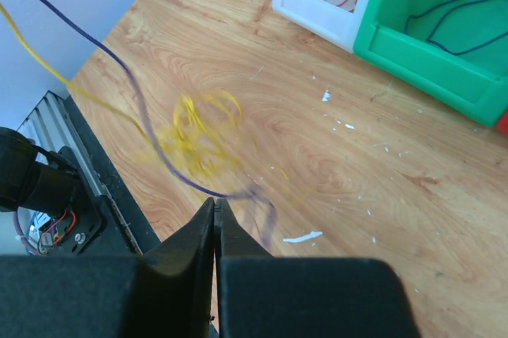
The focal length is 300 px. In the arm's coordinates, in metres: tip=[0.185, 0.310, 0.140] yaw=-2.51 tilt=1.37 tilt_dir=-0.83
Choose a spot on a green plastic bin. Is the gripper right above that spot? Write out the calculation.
Green plastic bin: pixel (478, 80)
Where the gripper would land: (299, 253)
Offset right in the picture ≈ 0.141 m
Offset up in the picture ≈ 0.085 m
Picture right, in the arm's axes = (cos(yaw), sin(yaw)) = (cos(-2.51), sin(-2.51)) = (-0.807, -0.590)
Picture up, in the arm's axes = (-sin(yaw), cos(yaw)) = (0.590, -0.807)
Move = offset right × picture right + offset up × picture up = 0.141 × (-0.807, -0.590) + 0.085 × (0.590, -0.807) = (-0.064, -0.152) m
New position = tip + move = (0.185, 0.310) + (-0.064, -0.152) = (0.121, 0.158) m
Distance to move = √((-0.064)² + (-0.152)²) = 0.165 m
Lined up (within 0.02 m)? 0.165 ≥ 0.02, so no
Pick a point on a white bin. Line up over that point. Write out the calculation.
White bin: pixel (332, 21)
Where the gripper would land: (299, 253)
Offset right in the picture ≈ 0.067 m
Offset up in the picture ≈ 0.190 m
Picture right, in the arm's axes = (cos(yaw), sin(yaw)) = (cos(-2.51), sin(-2.51)) = (-0.807, -0.590)
Picture up, in the arm's axes = (-sin(yaw), cos(yaw)) = (0.590, -0.807)
Move = offset right × picture right + offset up × picture up = 0.067 × (-0.807, -0.590) + 0.190 × (0.590, -0.807) = (0.058, -0.193) m
New position = tip + move = (0.185, 0.310) + (0.058, -0.193) = (0.243, 0.117) m
Distance to move = √(0.058² + (-0.193)²) = 0.202 m
Lined up already (within 0.02 m)? 0.202 ≥ 0.02, so no
